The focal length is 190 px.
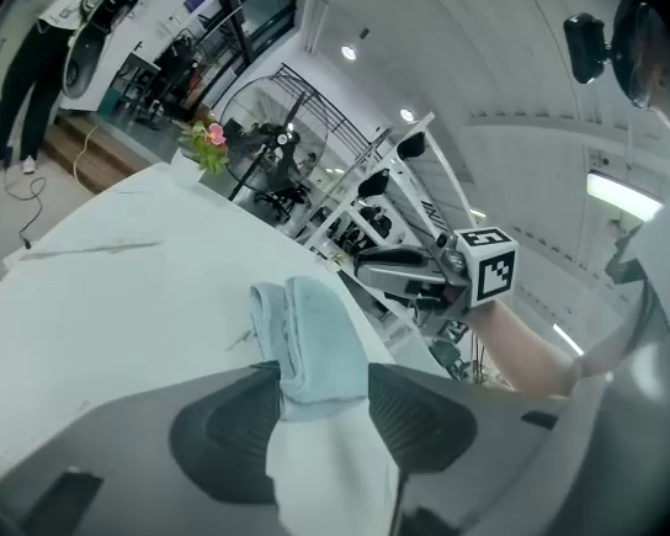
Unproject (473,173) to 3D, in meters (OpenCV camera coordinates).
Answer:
(1.848, -1.269, 2.038)

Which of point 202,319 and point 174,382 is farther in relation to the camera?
point 202,319

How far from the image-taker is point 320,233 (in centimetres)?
136.5

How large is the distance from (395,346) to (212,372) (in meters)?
1.78

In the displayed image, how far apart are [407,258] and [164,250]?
0.33m

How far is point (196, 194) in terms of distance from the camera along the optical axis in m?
0.36

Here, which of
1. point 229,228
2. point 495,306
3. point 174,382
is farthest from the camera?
point 229,228

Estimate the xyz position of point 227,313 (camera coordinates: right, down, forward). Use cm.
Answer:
(-13.5, 5.7, 20.7)

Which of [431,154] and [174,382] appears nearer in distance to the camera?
[174,382]

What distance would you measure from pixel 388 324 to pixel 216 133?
3.01 m

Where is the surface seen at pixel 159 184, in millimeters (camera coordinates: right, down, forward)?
(-348, -175, 267)

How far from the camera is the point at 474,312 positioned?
22.4 cm

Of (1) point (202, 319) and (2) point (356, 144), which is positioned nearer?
(1) point (202, 319)

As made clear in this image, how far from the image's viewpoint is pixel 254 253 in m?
0.38

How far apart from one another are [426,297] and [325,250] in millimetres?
1266

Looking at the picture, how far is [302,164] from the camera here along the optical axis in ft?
4.28

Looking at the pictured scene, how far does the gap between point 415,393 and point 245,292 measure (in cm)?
26.5

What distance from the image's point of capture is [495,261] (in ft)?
0.56

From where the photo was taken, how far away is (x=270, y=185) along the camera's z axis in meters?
1.27

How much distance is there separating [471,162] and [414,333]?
224.0cm

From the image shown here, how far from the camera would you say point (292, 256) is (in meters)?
0.54

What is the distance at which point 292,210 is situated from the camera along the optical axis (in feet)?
10.66

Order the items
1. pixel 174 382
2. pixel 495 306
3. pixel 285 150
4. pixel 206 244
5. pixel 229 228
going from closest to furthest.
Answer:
pixel 174 382, pixel 495 306, pixel 206 244, pixel 229 228, pixel 285 150
